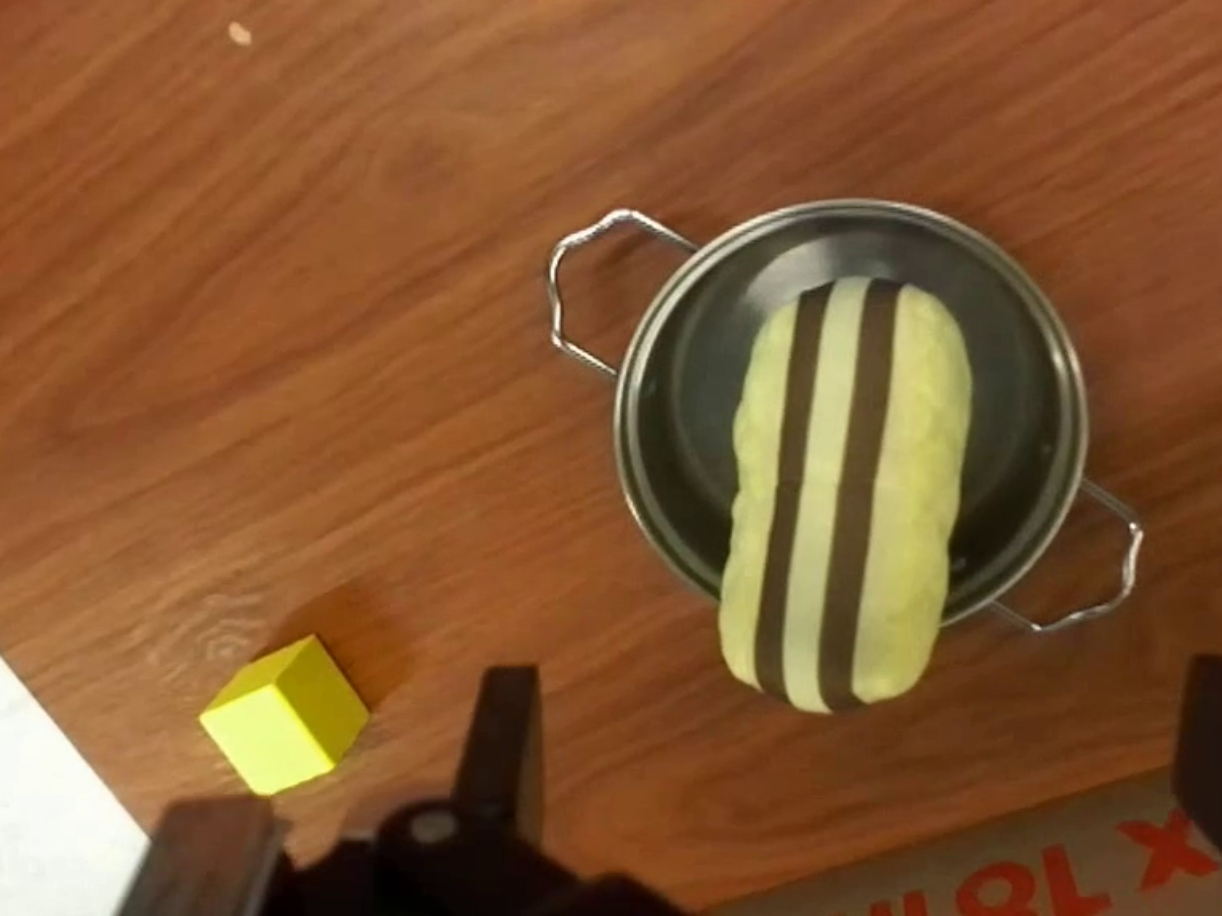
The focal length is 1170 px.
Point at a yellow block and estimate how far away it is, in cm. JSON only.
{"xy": [282, 718], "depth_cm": 32.5}
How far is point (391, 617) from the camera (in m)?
0.34
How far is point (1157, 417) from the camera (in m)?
0.27
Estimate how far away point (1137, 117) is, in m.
0.24
